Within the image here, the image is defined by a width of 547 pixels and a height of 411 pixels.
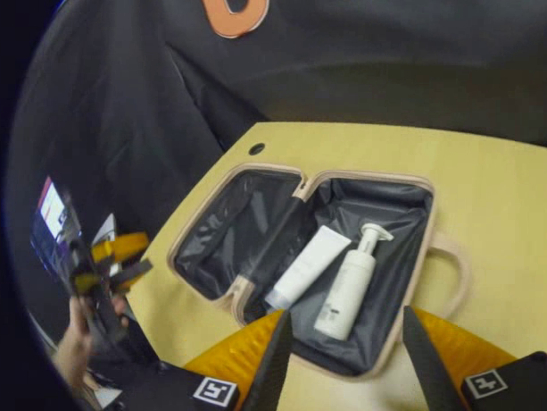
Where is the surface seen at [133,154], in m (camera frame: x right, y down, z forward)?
(-0.482, -0.196, 0.901)

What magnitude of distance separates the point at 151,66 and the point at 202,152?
34.7cm

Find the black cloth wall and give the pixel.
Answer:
(398, 57)

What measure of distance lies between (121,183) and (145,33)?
2.008 feet

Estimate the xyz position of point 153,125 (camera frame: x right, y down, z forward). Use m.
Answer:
(-0.376, -0.273, 0.819)

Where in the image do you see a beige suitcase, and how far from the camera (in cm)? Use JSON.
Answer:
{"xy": [393, 289], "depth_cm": 32.8}

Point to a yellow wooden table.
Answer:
(522, 227)

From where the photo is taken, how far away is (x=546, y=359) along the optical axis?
0.166ft

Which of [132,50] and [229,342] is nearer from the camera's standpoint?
[229,342]

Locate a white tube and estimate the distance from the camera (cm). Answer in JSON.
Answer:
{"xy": [308, 280], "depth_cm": 39.3}

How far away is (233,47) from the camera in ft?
2.062

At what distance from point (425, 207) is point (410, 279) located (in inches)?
5.04

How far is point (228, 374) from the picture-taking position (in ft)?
0.290

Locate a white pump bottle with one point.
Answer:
(348, 289)

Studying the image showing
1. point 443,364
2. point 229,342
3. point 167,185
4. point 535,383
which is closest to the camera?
point 535,383

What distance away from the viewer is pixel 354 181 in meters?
0.446

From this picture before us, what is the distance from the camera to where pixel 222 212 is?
22.94 inches

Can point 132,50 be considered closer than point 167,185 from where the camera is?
Yes

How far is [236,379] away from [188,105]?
817 mm

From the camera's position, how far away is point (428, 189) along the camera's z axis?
372mm

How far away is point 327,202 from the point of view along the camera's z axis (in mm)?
485

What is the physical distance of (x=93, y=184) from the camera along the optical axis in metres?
1.009
